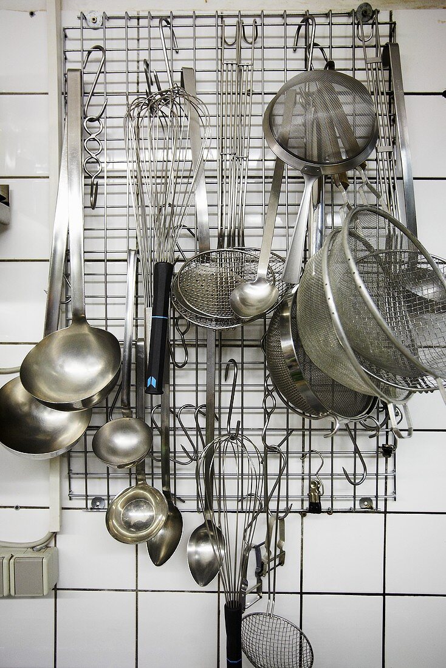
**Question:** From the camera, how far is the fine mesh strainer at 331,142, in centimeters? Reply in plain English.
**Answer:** The range from the camera to the fine mesh strainer at 331,142 is 66.5 centimeters.

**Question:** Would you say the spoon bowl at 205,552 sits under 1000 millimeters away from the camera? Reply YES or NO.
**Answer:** YES.

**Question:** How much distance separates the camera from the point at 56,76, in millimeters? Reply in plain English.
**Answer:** The point at 56,76 lies at roughly 712 millimeters from the camera.

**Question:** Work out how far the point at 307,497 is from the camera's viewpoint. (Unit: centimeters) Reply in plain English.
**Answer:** Seen from the camera, the point at 307,497 lies at a depth of 72.6 centimeters.

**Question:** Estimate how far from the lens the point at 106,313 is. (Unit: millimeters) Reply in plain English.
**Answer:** Relative to the camera, the point at 106,313 sits at a depth of 724 millimeters.

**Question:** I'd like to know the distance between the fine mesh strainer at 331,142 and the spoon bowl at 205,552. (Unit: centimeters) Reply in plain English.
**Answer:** Taking depth into account, the fine mesh strainer at 331,142 and the spoon bowl at 205,552 are 53.7 centimeters apart.

